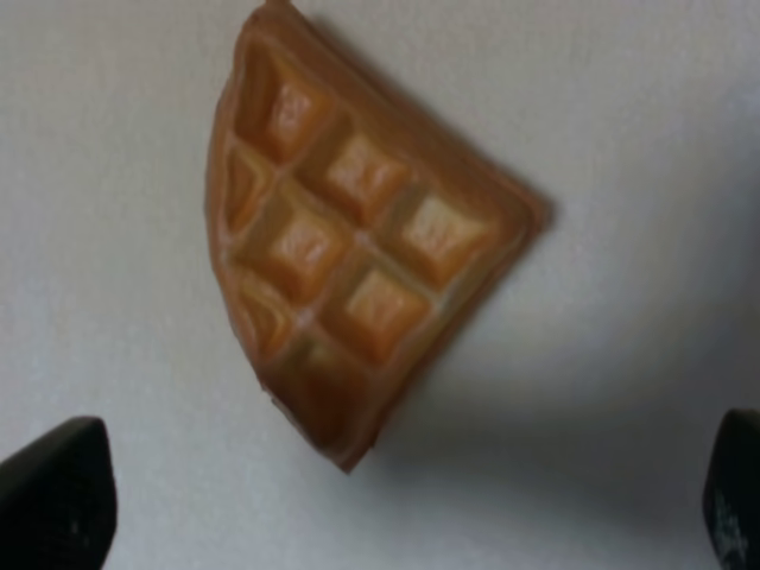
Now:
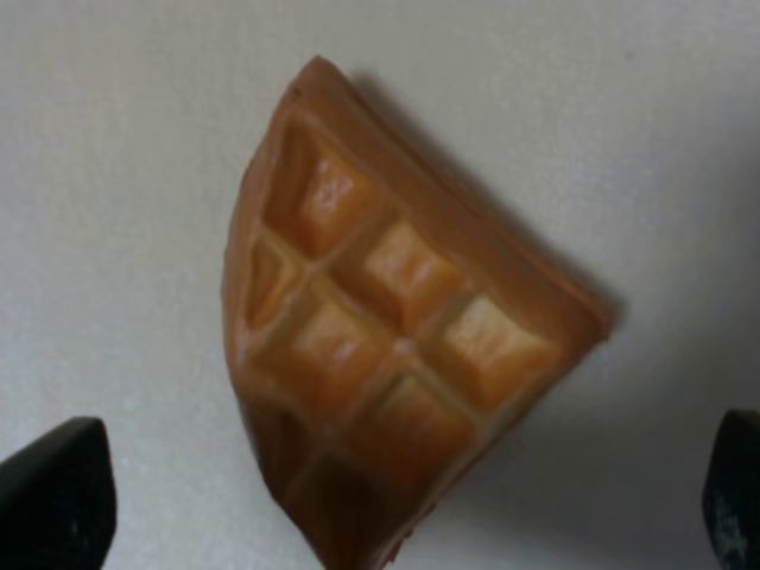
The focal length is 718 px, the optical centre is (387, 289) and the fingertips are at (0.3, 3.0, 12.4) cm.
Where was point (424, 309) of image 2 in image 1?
[379, 204]
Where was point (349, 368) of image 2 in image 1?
[320, 266]
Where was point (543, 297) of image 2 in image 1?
[481, 189]
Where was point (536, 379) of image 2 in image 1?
[480, 256]
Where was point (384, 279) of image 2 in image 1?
[345, 188]
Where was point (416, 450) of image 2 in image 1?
[384, 332]
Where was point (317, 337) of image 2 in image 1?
[291, 243]
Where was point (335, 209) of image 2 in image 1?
[297, 125]
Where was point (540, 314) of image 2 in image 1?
[479, 199]
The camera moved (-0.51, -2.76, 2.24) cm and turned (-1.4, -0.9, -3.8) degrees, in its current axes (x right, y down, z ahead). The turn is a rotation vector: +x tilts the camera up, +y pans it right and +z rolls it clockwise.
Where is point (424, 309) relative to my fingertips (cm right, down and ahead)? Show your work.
Same point in image 1: (379, 204)
Lens distortion: small
Corrected for the turn = (379, 204) rotated by (1.4, 0.9, 3.8) degrees = (397, 186)
Disparity in y = 186 - 309 = -123 px
Pixels from centre = 186 - 289 = -103 px
Depth = (focal length * move down - pixels from centre * move ahead) / disparity = (718 * (-2.76) - (-103) * 2.24) / (-123) = (-1981.68 - (-230.72)) / (-123) = -1750.96 / (-123) = 14.2 cm
Right of the camera = (x - centre x) * depth / focal length = (424 - 387) * 14.2 / 718 = 0.7 cm
Down from the camera = (y - centre y) * depth / focal length = (309 - 289) * 14.2 / 718 = 0.4 cm
Offset = (right, down, depth) - fingertips = (0.7, 0.4, 14.2) - (0.3, 3.0, 12.4) = (0.4, -2.6, 1.8) cm
Would the fingertips close on that exact spot? no
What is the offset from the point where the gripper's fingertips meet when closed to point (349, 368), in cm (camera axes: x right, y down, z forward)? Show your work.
Same point in image 1: (320, 266)
Lens distortion: small
Corrected for the turn = (320, 266) rotated by (1.4, 0.9, 3.8) degrees = (334, 244)
Disparity in y = 244 - 368 = -124 px
Pixels from centre = 244 - 289 = -45 px
Depth = (focal length * move down - pixels from centre * move ahead) / disparity = (718 * (-2.76) - (-45) * 2.24) / (-124) = (-1981.68 - (-100.8)) / (-124) = -1880.88 / (-124) = 15.2 cm
Right of the camera = (x - centre x) * depth / focal length = (349 - 387) * 15.2 / 718 = -0.8 cm
Down from the camera = (y - centre y) * depth / focal length = (368 - 289) * 15.2 / 718 = 1.7 cm
Offset = (right, down, depth) - fingertips = (-0.8, 1.7, 15.2) - (0.3, 3.0, 12.4) = (-1.1, -1.3, 2.8) cm
Would the fingertips close on that exact spot? no
